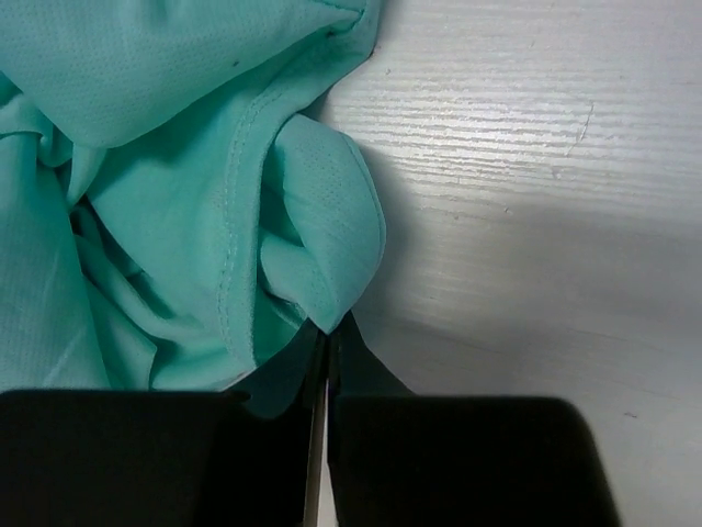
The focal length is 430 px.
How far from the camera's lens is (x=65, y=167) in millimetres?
173

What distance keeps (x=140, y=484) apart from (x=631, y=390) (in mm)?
148

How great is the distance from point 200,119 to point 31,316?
3.61 inches

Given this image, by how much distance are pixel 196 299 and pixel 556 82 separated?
0.136 m

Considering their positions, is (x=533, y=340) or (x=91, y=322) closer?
(x=533, y=340)

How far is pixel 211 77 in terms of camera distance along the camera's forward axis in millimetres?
129

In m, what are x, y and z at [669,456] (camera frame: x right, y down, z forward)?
(0.099, 0.058, 0.133)

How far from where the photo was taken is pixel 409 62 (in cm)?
14.4

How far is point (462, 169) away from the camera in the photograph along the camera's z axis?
143 millimetres

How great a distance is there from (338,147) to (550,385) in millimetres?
104

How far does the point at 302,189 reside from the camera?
0.127 m

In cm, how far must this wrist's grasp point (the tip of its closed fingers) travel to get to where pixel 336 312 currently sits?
2.8

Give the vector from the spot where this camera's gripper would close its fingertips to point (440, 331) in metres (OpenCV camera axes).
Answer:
(0.038, 0.005, 0.003)

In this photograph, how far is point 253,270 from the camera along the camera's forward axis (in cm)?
13.4

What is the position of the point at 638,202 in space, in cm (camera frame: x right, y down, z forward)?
(8.6, -2.0, 12.7)

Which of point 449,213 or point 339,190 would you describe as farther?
point 449,213

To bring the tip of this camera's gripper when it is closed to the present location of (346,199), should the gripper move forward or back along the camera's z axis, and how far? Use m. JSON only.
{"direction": "back", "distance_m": 0.023}

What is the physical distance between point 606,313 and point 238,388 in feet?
0.376

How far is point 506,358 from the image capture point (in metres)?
0.146

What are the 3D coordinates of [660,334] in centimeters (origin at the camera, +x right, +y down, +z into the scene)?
(9.4, 1.9, 12.9)

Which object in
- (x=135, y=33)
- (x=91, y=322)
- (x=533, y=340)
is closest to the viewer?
(x=135, y=33)

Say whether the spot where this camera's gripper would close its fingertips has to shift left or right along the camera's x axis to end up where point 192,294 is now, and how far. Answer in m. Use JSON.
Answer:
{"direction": "left", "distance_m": 0.050}

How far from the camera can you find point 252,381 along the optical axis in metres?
0.083

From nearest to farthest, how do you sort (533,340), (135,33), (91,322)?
(135,33) → (533,340) → (91,322)

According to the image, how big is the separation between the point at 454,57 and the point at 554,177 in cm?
5.0

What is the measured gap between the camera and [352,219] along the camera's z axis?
0.412 feet
